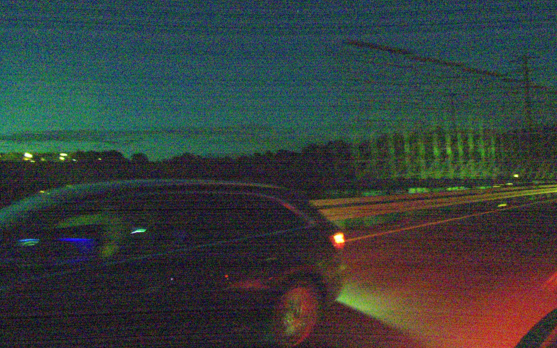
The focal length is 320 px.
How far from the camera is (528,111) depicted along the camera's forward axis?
49.7 metres

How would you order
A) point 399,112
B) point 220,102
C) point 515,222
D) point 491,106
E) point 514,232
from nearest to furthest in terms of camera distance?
point 220,102, point 514,232, point 515,222, point 399,112, point 491,106

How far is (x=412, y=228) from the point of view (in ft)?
29.4

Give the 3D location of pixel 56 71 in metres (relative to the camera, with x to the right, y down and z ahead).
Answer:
(-3.33, -1.48, 4.83)

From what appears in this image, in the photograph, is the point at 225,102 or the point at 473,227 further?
the point at 473,227

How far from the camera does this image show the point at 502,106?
46.0m

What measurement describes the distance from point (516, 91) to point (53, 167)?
60601 millimetres

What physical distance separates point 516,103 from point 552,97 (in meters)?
12.8

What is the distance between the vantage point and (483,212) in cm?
1292

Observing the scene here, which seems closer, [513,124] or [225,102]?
[225,102]

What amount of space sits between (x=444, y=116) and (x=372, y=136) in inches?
738

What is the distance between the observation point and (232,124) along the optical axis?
2.54 meters

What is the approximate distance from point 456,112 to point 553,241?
38.4 meters

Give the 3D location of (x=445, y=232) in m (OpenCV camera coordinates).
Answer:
(4.40, 1.48, 8.39)

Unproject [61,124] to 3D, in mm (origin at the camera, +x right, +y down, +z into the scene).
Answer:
(-3212, -711, 4770)

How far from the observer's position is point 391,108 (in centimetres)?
3957

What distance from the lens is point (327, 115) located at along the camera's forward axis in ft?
119

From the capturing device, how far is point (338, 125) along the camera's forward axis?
38.7 m

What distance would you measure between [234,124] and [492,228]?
910cm

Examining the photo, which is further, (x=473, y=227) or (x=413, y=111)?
(x=413, y=111)

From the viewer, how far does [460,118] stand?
41046 millimetres

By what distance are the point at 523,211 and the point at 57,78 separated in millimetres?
16396

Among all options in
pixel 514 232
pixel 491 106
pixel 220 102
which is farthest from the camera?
pixel 491 106
